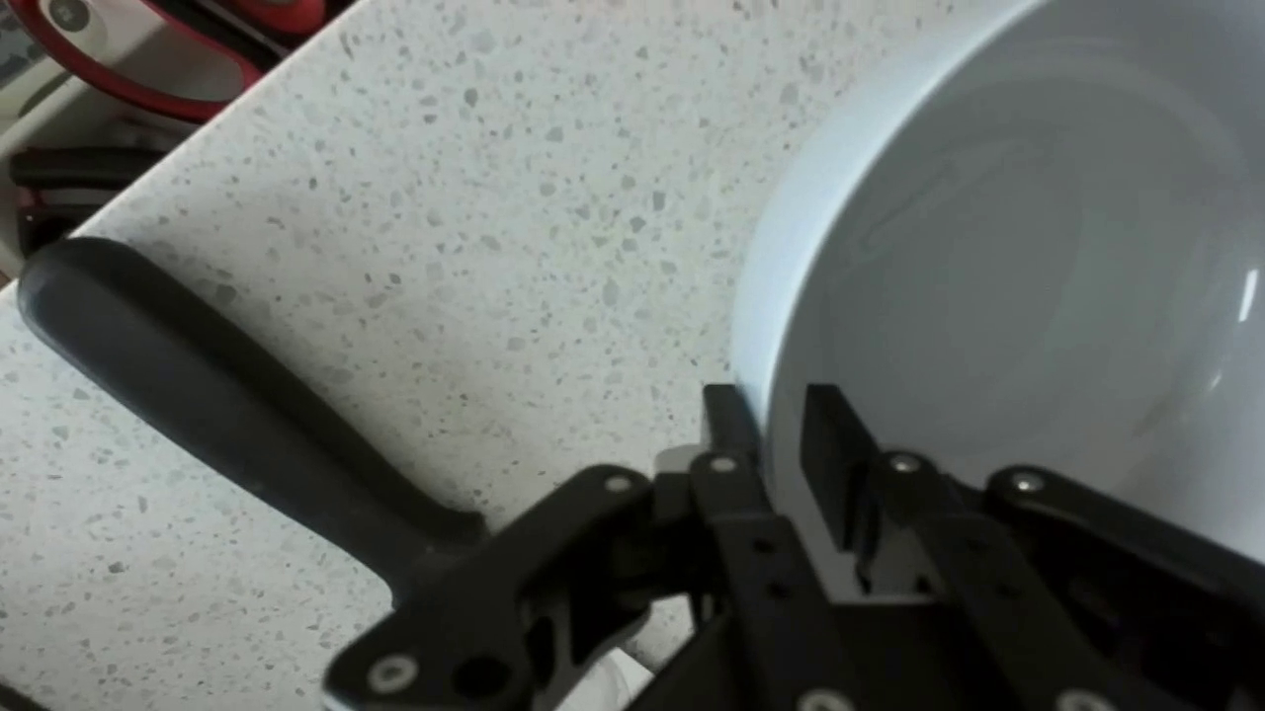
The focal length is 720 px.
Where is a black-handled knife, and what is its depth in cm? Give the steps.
Pixel: (155, 347)
Endpoints: (206, 464), (283, 365)
Apparent size = √((283 − 206)² + (464 − 365)²) = 125 px
Physical size ≈ 2.9 cm
Distance from the camera = focal length × physical size ÷ apparent size = 720 × 2.9 ÷ 125 = 16.7 cm
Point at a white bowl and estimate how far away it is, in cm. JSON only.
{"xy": [1008, 255], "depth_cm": 20.4}
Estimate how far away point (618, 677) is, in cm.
24.2
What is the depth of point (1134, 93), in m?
0.176
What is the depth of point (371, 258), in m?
0.184
